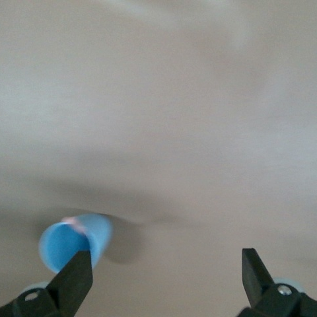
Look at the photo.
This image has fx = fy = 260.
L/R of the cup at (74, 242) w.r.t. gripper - left
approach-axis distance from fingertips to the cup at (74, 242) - 26 cm
